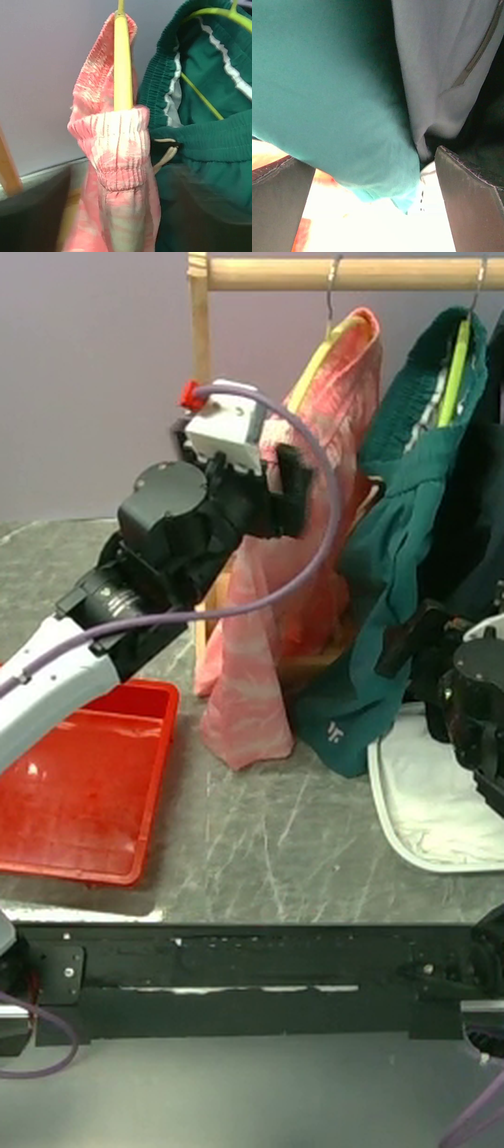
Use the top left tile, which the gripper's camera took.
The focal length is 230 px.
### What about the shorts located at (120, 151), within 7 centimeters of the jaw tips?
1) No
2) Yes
2

